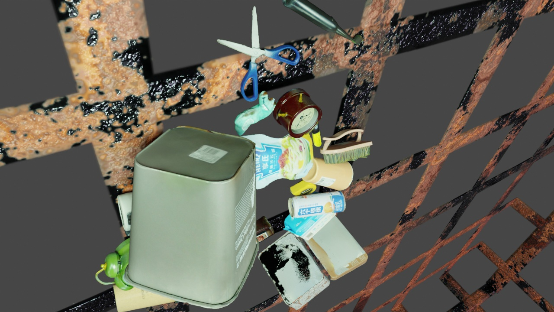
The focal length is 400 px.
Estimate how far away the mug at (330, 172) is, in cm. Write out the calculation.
Opposite edges: (310, 169), (352, 180)
Actual size ≈ 10.5 cm
Size in pixels = sqrt((352 - 310)^2 + (180 - 169)^2) = 43 px
Depth = focal length * actual size / size in pixels = 400 * 10.5 / 43 = 97.7 cm
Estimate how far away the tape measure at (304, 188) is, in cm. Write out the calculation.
Opposite edges: (290, 189), (316, 185)
Actual size ≈ 6.7 cm
Size in pixels = sqrt((316 - 290)^2 + (189 - 185)^2) = 26 px
Depth = focal length * actual size / size in pixels = 400 * 6.7 / 26 = 103.1 cm
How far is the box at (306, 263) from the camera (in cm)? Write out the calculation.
Opposite edges: (274, 284), (349, 232)
Actual size ≈ 26.0 cm
Size in pixels = sqrt((349 - 274)^2 + (284 - 232)^2) = 91 px
Depth = focal length * actual size / size in pixels = 400 * 26.0 / 91 = 114.3 cm
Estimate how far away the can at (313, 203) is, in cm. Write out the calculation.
Opposite edges: (288, 208), (345, 200)
Actual size ≈ 14.3 cm
Size in pixels = sqrt((345 - 288)^2 + (208 - 200)^2) = 58 px
Depth = focal length * actual size / size in pixels = 400 * 14.3 / 58 = 98.6 cm
